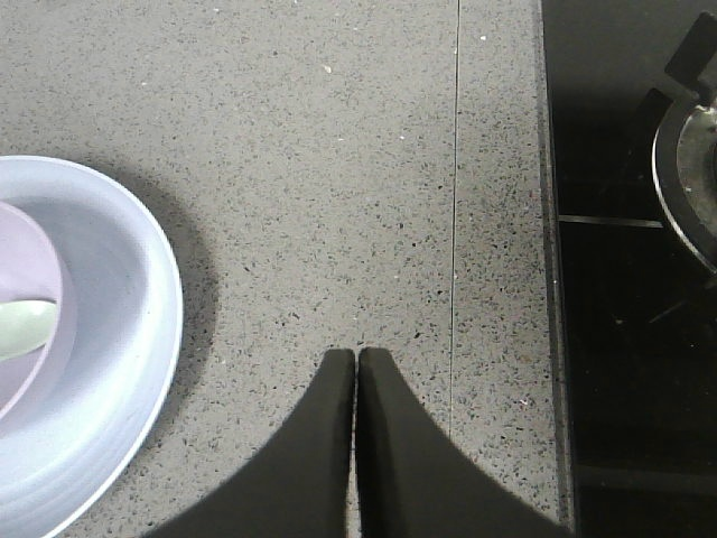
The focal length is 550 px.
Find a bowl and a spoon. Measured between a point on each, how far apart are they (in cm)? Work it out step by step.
Bowl: at (34, 271), depth ~ 30.7 cm
Spoon: at (26, 319), depth ~ 29.9 cm
Gap across the image ~ 2.6 cm
Depth gap = 30.7 - 29.9 = 0.8 cm
Total distance = sqrt(gap across the image**2 + depth gap**2) = sqrt(2.6**2 + 0.8**2) = 2.7 cm
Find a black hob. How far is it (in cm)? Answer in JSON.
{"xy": [639, 274], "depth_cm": 31.4}
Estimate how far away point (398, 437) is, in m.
0.08
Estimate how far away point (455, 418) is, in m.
0.28
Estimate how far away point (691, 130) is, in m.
0.35
